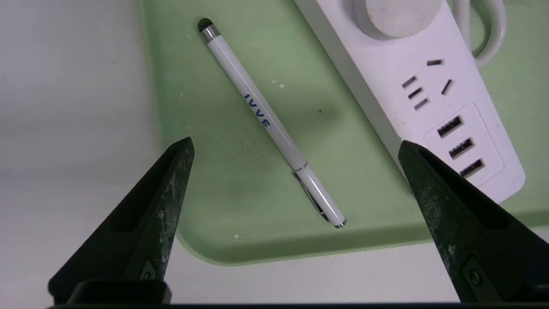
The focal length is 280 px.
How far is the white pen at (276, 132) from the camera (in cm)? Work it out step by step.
Real span ~ 14.0 cm
Edge pixels: (201, 20), (340, 227)
Span in pixels = sqrt((340 - 201)**2 + (227 - 20)**2) = 249 px
Distance from the camera = focal length * real span / span in pixels = 280 * 14.0 / 249 = 15.7 cm
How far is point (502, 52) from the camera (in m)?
0.165
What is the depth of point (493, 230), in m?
0.074
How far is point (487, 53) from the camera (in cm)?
15.9
